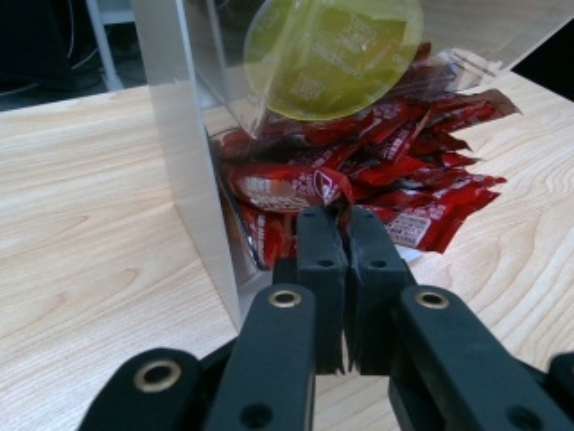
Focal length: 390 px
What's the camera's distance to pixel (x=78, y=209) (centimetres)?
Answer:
28.5 centimetres, roughly.
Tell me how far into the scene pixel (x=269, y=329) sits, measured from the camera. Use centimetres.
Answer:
Pixel (x=269, y=329) sits about 6.4 centimetres away.
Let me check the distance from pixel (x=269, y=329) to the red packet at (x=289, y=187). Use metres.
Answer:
Close to 0.070 metres.
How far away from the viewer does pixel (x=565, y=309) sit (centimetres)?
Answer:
Around 24.4 centimetres.
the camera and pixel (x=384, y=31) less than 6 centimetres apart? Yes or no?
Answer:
no
